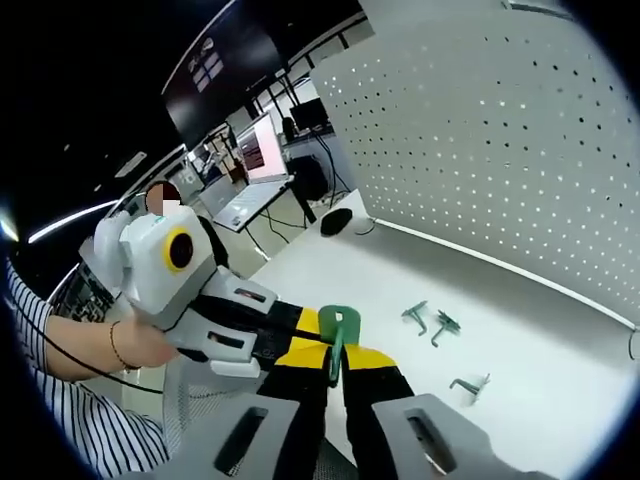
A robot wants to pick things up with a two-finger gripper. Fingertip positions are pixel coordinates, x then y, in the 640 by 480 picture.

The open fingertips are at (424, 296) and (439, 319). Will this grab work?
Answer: No

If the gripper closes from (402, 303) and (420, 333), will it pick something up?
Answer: Yes

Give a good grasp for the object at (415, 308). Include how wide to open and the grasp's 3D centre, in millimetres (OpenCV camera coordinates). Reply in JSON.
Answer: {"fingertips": [[411, 304], [422, 326]], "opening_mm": 43, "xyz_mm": [126, 104, 285]}

